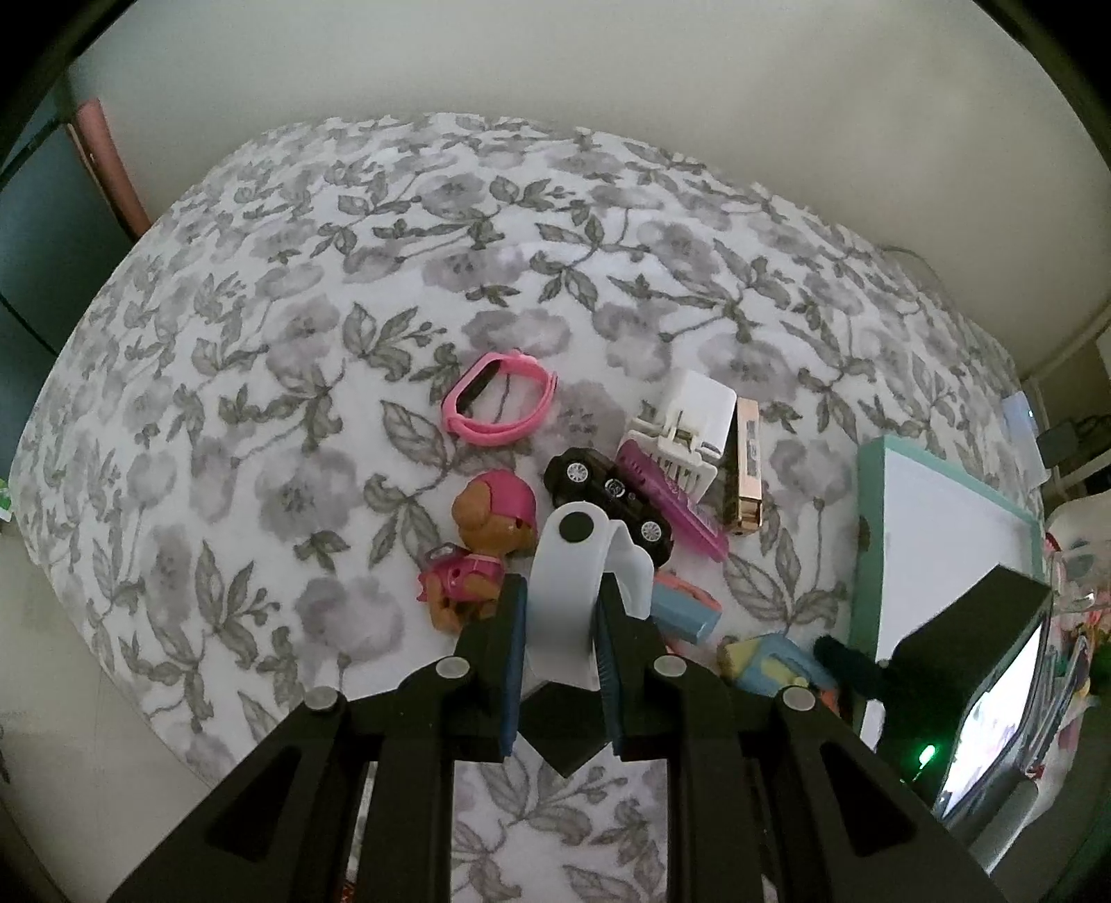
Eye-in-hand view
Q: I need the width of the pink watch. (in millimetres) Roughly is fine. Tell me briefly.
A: Around 50 mm, I'd say.
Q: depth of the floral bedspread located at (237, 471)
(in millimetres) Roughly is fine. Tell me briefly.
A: Depth: 216 mm.
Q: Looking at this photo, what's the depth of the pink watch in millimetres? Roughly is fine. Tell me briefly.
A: Approximately 239 mm.
